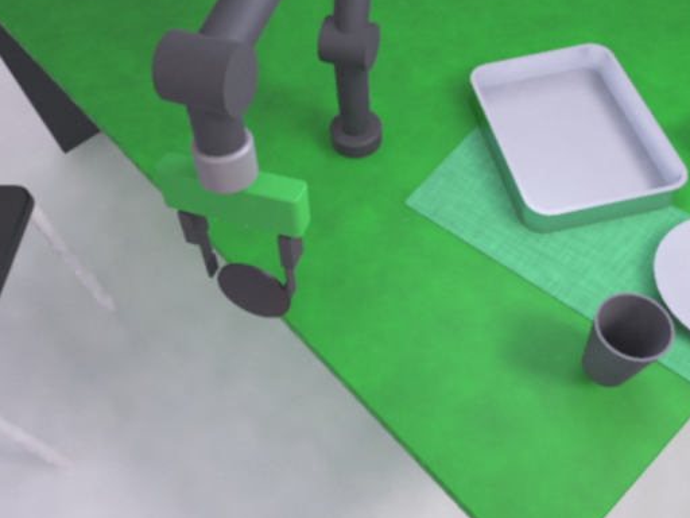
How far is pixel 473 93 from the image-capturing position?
982mm

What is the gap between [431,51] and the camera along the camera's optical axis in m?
1.091

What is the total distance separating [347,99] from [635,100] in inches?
16.69

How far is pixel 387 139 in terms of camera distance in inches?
39.26

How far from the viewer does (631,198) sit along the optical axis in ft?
2.801

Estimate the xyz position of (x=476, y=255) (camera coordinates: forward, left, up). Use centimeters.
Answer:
(88.0, -17.8, 0.5)

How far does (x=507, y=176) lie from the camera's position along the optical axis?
90.9 cm

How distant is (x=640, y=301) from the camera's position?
2.352ft

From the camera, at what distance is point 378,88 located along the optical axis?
1056mm

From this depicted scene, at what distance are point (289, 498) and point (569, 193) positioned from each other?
837 mm

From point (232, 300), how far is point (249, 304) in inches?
0.93

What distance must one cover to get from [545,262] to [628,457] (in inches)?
10.20

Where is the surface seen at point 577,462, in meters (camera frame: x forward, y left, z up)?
(0.734, -0.260, -0.227)

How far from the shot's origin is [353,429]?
1399 millimetres

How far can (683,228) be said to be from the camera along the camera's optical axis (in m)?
0.852

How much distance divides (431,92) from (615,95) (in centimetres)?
28.0

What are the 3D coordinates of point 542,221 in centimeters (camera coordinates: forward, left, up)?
(86.4, -26.2, 5.0)
